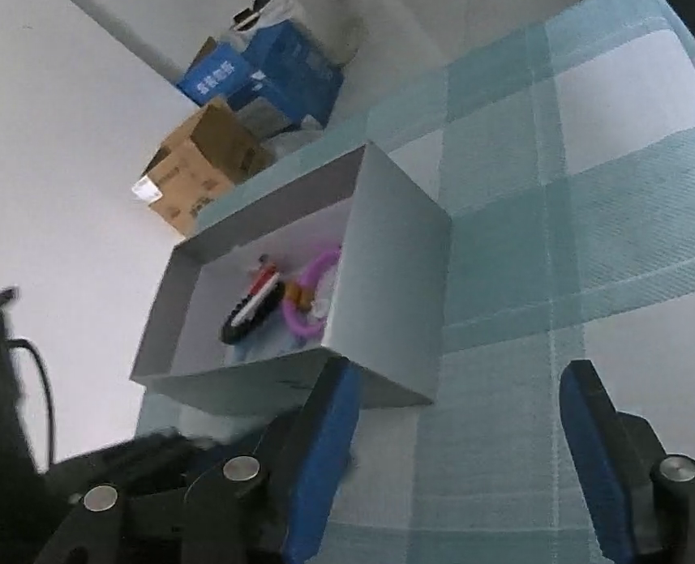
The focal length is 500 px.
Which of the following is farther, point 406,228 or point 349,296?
point 406,228

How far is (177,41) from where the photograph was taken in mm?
1370

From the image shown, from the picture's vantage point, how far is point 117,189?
1.14m

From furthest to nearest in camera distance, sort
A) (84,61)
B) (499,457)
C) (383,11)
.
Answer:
(383,11) → (84,61) → (499,457)

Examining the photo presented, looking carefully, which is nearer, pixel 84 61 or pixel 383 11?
pixel 84 61

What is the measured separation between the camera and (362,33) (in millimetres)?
1563

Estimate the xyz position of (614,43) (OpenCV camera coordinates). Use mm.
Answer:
(135, -126, 213)

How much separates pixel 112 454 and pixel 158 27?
1.49 metres

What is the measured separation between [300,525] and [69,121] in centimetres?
127.6

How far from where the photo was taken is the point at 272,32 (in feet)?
4.25

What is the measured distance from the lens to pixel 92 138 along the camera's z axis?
3.616ft

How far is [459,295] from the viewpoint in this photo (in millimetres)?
216

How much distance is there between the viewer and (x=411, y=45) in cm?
128.4

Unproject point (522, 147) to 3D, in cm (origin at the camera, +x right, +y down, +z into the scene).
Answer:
(8.5, -6.6, 22.9)

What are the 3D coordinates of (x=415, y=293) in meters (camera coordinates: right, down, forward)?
(0.028, 0.005, 0.207)

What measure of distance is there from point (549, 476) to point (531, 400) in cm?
2.9

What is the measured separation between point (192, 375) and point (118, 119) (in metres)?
1.17

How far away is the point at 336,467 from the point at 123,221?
120.0cm

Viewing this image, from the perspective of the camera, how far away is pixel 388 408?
8.44 inches

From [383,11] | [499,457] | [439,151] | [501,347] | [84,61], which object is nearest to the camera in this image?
[499,457]

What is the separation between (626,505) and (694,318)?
101 mm

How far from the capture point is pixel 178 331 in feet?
1.03

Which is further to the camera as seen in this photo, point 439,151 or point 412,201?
point 439,151
